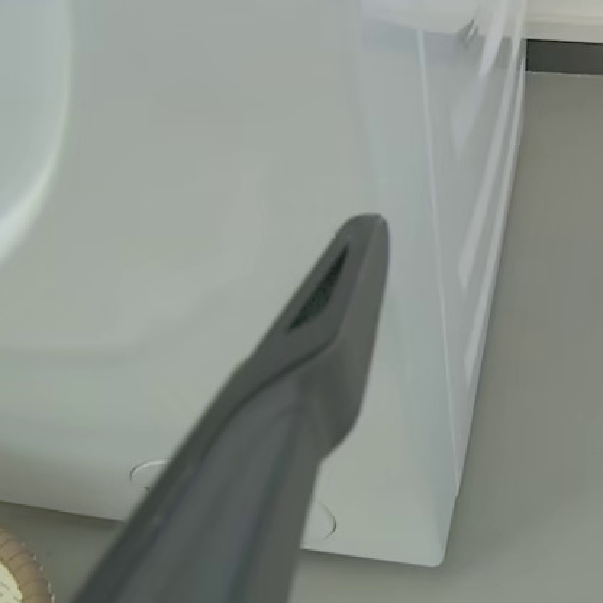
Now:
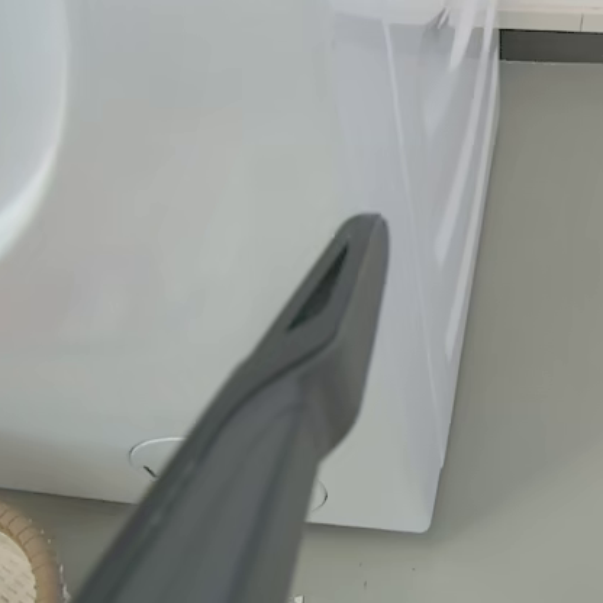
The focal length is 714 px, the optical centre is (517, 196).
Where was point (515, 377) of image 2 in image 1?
[534, 402]
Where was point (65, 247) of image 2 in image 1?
[65, 258]
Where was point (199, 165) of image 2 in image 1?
[209, 176]
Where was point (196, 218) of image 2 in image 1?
[205, 232]
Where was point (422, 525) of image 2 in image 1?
[434, 559]
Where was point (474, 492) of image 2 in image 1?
[489, 523]
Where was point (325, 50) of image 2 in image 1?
[352, 52]
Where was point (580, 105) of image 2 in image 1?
out of view
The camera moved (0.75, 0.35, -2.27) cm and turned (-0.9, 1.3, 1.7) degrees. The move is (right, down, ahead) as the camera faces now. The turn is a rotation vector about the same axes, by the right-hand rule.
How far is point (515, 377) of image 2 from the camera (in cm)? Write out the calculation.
Same point in image 1: (534, 402)
Lens distortion: small
Without the rotation = (534, 402) rotated by (0.9, -1.3, -1.7) degrees = (524, 389)
Parallax in y = 389 - 377 = 12 px
Pixels from centre = 389 - 196 = 193 px
Depth = (focal length × move down - pixels from centre × move ahead) / parallax = (714 × 0.35 - 193 × (-2.27)) / 12 = (249.9 - (-438.11)) / 12 = 688.01 / 12 = 57.3 cm
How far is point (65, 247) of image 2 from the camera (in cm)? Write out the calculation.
Same point in image 1: (65, 258)
Lens distortion: small
Without the rotation = (65, 258) rotated by (0.9, -1.3, -1.7) degrees = (45, 261)
Parallax in x = 45 - 65 = -20 px
Pixels from centre = 45 - 517 = -472 px
Depth = (focal length × move right - pixels from centre × move ahead) / parallax = (714 × 0.75 - (-472) × (-2.27)) / (-20) = (535.5 - 1071.44) / (-20) = -535.94 / (-20) = 26.8 cm
